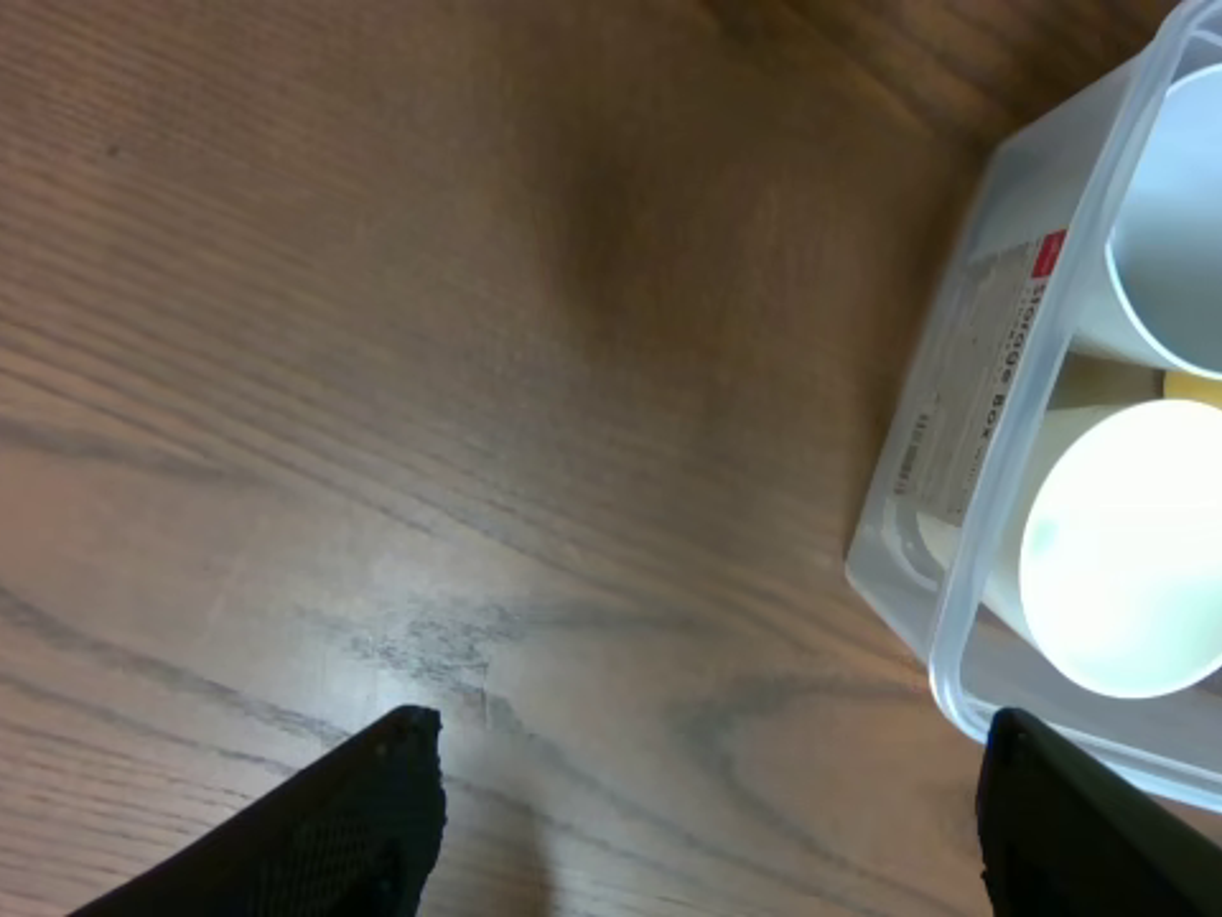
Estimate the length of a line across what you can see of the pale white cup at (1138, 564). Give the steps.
Actual size ~ 7.7 cm
Edge pixels: (1094, 691), (1195, 402)
Apparent size = sqrt((1195 - 1094)**2 + (691 - 402)**2) = 306 px
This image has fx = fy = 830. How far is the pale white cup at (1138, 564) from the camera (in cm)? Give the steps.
Distance = focal length * actual size / apparent size = 830 * 7.7 / 306 = 20.9 cm
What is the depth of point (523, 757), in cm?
27.6
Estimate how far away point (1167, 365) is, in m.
0.212
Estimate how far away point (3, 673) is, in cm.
24.5
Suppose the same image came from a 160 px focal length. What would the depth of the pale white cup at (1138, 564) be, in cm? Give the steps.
Distance = focal length * actual size / apparent size = 160 * 7.7 / 306 = 4.0 cm
